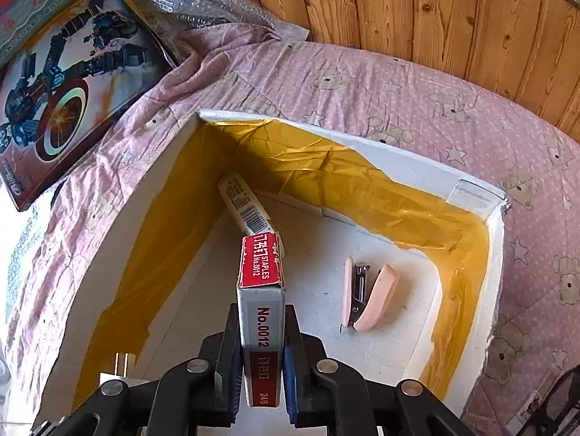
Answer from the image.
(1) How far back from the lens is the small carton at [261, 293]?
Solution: 8.4 centimeters
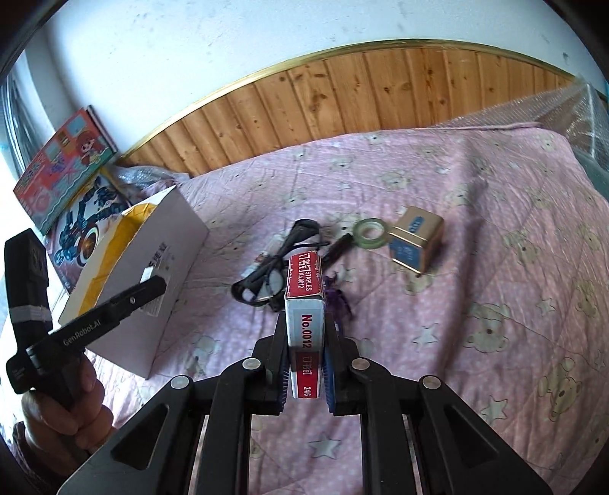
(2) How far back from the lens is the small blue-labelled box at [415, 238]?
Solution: 21.5 centimeters
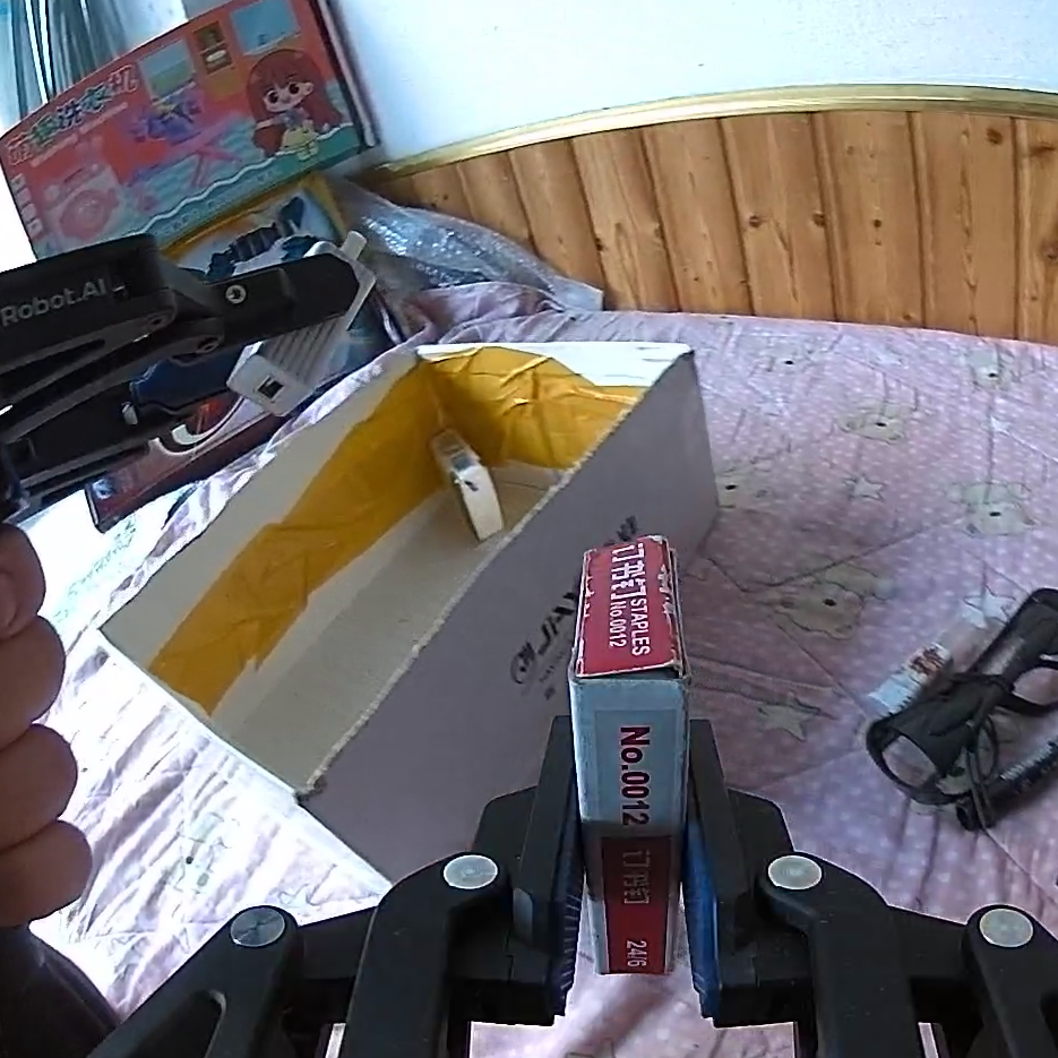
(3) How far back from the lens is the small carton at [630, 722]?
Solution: 8.6 centimeters
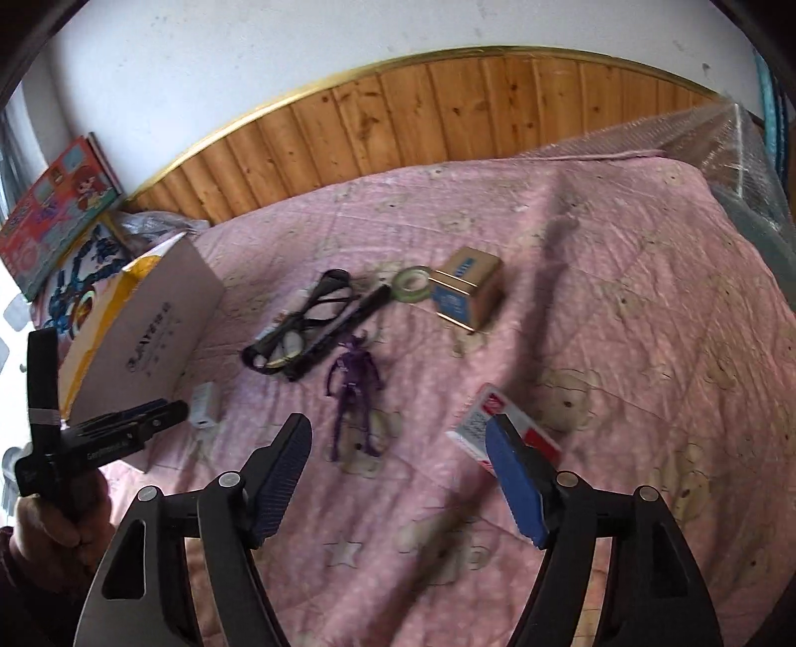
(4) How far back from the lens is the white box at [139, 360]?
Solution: 26.1 centimeters
